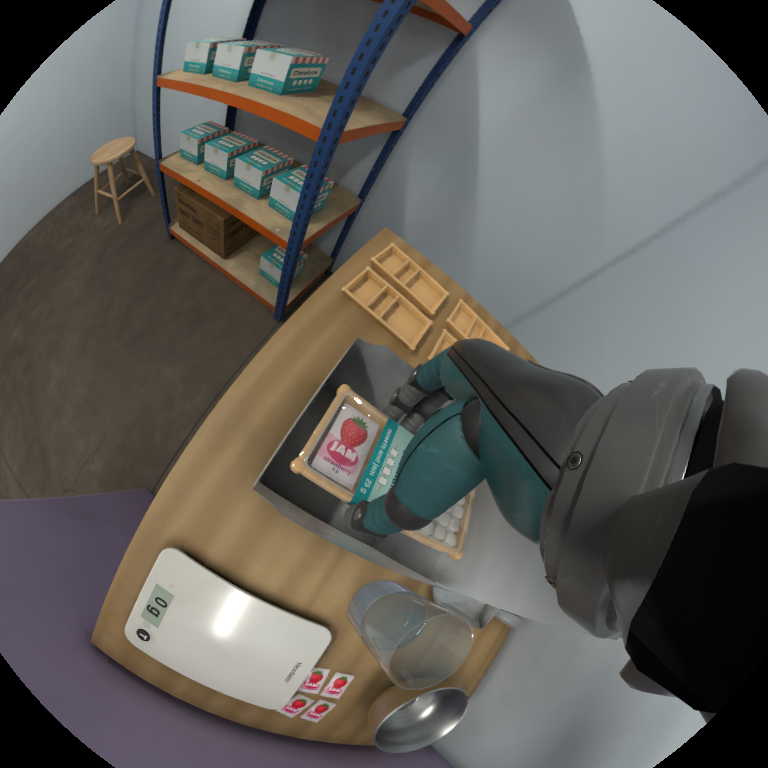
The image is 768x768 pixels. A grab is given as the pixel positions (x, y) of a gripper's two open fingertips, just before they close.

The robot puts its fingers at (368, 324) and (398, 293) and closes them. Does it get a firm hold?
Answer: Yes

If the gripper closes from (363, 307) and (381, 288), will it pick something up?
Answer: No

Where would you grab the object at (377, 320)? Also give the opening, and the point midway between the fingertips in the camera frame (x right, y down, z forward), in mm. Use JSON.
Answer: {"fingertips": [[360, 290], [402, 315]], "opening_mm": 76, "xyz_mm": [-3, -124, 420]}

